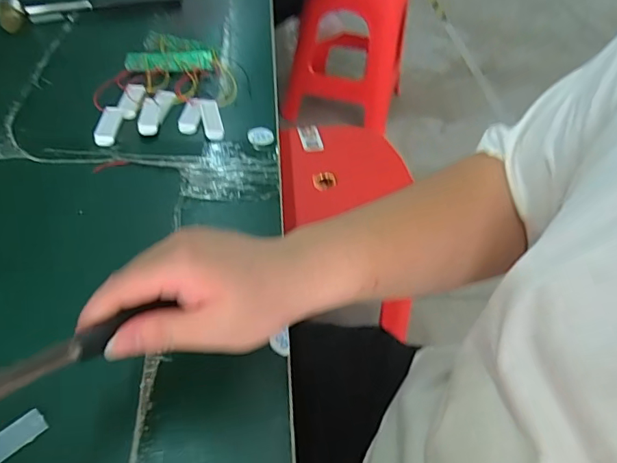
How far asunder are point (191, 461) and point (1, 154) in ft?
1.200

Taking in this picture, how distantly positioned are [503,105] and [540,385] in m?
1.957

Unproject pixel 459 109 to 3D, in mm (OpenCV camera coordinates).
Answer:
(572, -465, 1952)

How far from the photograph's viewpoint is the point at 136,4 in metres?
0.712

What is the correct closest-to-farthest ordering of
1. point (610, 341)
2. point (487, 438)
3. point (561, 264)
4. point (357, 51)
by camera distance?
point (610, 341), point (561, 264), point (487, 438), point (357, 51)

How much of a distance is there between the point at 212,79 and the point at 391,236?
15.23 inches

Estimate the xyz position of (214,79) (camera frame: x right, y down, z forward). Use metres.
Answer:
(-0.121, -0.194, 0.631)

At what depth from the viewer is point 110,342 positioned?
269 mm

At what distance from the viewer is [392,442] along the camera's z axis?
391 millimetres

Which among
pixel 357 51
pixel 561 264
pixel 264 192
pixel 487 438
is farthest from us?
pixel 357 51

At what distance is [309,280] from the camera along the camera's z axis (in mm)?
315

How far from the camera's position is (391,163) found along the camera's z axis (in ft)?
3.253

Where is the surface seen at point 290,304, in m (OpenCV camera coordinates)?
(-0.011, 0.045, 0.307)

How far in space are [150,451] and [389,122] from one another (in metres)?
1.648

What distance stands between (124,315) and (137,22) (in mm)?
599

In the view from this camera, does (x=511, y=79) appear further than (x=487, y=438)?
Yes

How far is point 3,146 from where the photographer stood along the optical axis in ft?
1.604

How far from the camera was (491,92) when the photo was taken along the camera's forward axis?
6.703 feet

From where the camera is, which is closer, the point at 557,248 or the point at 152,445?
the point at 557,248

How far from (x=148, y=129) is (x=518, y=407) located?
0.425 meters

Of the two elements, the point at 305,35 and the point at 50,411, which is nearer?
the point at 50,411

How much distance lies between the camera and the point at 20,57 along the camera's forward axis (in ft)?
1.994

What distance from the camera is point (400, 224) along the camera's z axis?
35.6 cm
